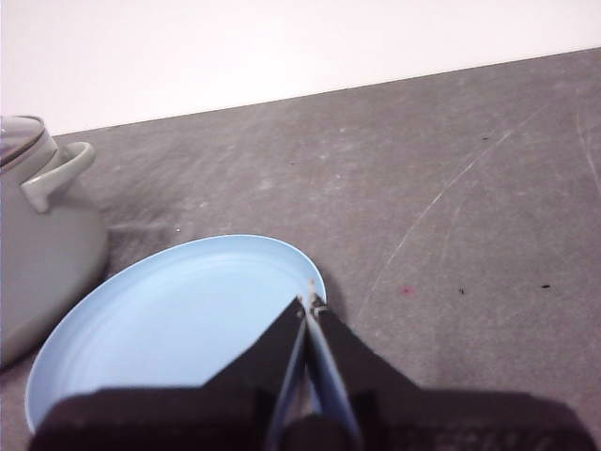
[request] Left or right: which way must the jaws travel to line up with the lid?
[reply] left
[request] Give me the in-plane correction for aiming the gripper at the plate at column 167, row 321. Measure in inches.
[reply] left by 4.2 / down by 4.5
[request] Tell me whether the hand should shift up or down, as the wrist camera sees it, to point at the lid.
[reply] up
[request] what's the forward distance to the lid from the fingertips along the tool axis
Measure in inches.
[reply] 9.8
